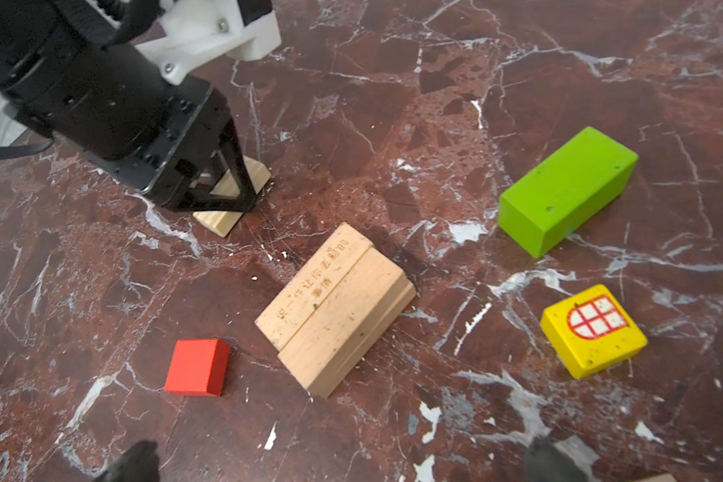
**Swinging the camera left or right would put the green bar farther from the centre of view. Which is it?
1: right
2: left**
2

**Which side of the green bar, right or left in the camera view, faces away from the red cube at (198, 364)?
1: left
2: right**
2

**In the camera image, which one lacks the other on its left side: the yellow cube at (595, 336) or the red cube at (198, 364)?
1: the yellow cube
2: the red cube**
2

